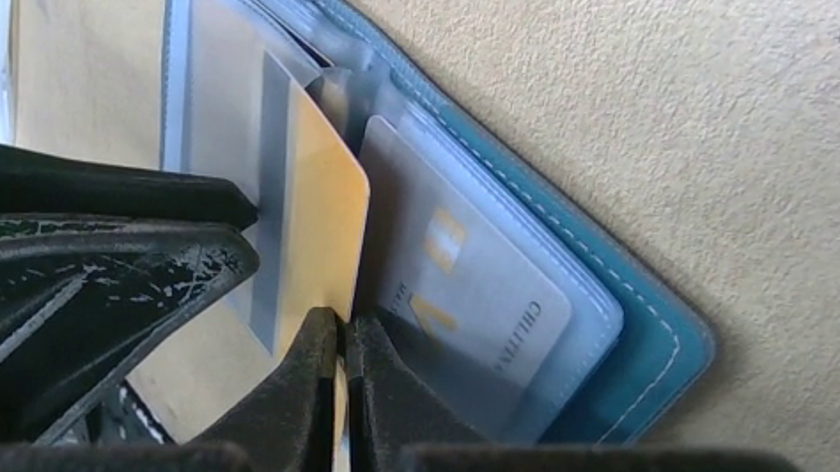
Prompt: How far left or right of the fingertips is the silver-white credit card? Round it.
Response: 2cm to the right.

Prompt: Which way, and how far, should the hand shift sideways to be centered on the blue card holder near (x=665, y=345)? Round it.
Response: 5cm to the right.

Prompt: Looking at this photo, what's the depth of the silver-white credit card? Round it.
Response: ~12cm.

